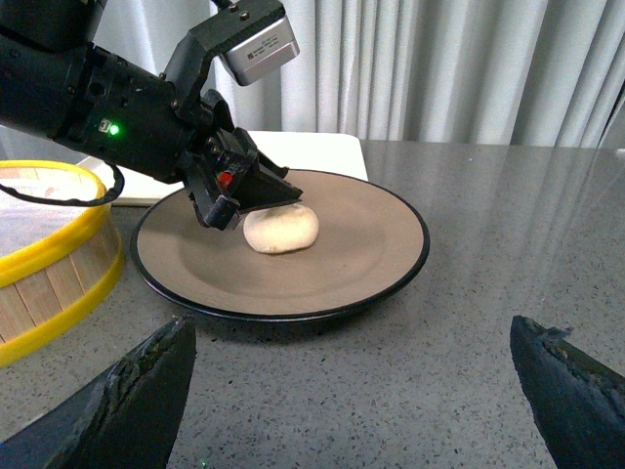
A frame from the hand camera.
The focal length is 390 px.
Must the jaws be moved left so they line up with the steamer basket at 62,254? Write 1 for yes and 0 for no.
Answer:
1
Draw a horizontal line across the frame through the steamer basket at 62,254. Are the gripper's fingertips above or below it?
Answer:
Below.
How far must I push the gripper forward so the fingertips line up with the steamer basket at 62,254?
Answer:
Around 134 mm.
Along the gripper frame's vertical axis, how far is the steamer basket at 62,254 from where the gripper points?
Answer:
63 mm down.
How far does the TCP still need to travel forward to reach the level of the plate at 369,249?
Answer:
Around 189 mm.
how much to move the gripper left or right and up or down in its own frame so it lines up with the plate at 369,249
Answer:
37 mm right, 93 mm down.
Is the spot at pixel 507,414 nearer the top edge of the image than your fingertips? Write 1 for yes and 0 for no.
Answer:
0.
